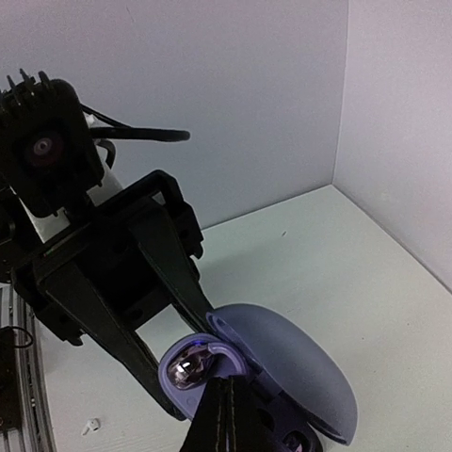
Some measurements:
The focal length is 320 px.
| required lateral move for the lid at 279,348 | Right |
